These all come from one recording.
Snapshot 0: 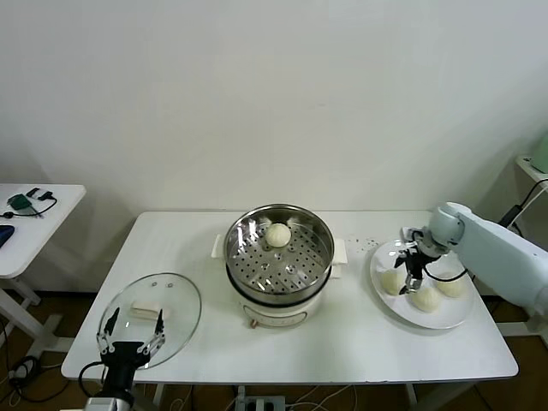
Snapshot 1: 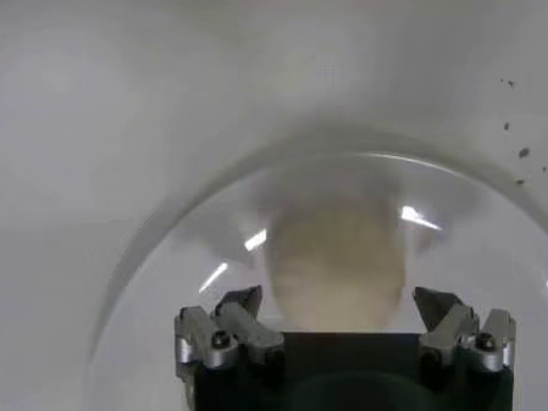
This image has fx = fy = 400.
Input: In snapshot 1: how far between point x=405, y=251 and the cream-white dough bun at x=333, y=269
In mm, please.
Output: 45
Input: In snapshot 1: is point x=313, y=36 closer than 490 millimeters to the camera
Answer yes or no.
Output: Yes.
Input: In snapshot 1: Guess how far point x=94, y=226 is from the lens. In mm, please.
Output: 248
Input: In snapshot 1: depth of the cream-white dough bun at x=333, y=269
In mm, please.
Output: 236
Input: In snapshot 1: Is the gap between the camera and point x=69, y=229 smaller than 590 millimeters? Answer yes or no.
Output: Yes.
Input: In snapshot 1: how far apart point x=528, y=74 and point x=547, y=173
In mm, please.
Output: 65
